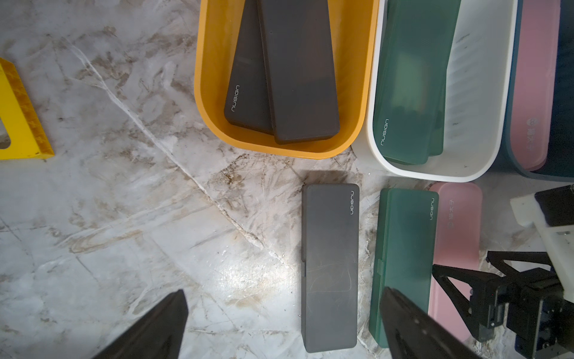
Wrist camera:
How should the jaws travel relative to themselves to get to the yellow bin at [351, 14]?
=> 0.079 m right, then 0.150 m up, then 0.232 m forward
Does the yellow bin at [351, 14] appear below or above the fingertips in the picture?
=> above
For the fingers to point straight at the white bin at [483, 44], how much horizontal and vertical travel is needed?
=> 0.239 m right, then 0.122 m up
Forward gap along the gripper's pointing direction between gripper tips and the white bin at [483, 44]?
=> about 0.225 m
